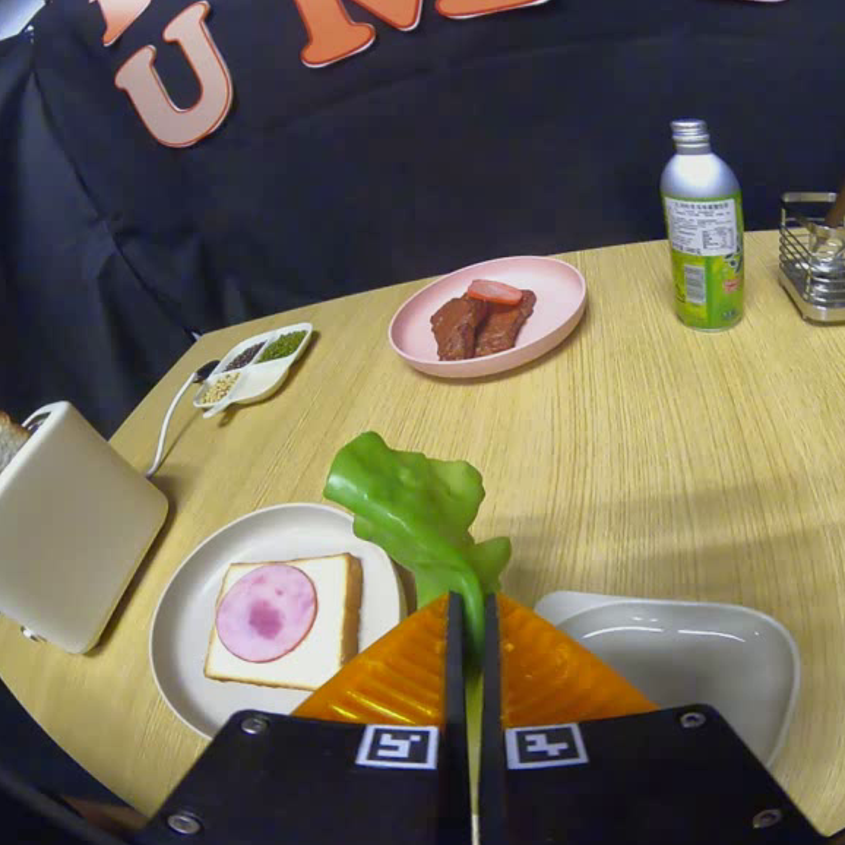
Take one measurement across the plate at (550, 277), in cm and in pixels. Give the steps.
True size ≈ 20.7 cm
Edges: (395, 349), (585, 285)
Apparent size = √((585 − 395)² + (349 − 285)²) = 200 px
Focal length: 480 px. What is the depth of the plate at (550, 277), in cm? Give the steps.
Distance from the camera = focal length × true size ÷ apparent size = 480 × 20.7 ÷ 200 = 49.7 cm
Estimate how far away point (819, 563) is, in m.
0.196
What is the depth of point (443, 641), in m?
0.110
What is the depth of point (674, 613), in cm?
19.6
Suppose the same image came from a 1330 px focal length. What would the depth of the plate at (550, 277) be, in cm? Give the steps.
Distance from the camera = focal length × true size ÷ apparent size = 1330 × 20.7 ÷ 200 = 137.7 cm
